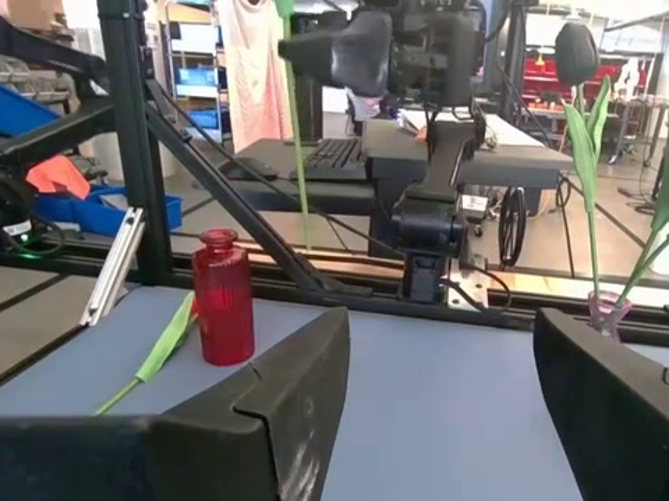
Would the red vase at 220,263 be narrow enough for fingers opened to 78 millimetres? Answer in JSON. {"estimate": true}
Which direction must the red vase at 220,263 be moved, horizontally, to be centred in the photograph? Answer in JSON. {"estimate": "right"}
